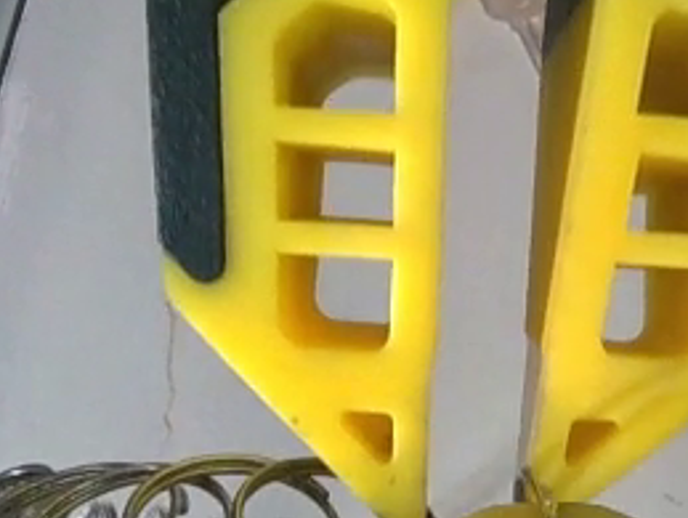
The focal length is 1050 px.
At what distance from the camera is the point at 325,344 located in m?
0.10

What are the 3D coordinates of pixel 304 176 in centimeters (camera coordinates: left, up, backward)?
(0.4, 0.8, -10.4)

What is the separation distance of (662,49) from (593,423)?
39 millimetres

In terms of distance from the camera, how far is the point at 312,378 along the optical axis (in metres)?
0.10

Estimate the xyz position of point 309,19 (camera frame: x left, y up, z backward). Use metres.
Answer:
(0.003, 0.022, -0.096)

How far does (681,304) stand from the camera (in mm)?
104

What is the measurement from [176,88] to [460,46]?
277mm

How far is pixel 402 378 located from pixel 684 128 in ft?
0.12

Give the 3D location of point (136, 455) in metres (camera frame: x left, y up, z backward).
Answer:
(0.058, -0.056, -0.320)

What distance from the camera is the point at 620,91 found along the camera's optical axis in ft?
0.30

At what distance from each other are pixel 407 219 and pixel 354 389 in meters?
0.02

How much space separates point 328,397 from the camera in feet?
0.34

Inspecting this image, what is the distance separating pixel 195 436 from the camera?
1.057 feet

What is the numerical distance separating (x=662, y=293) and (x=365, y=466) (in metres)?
0.04

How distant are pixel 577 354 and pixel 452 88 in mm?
264

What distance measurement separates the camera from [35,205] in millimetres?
338

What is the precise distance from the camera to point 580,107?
9.5 cm

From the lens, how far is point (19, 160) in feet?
1.12
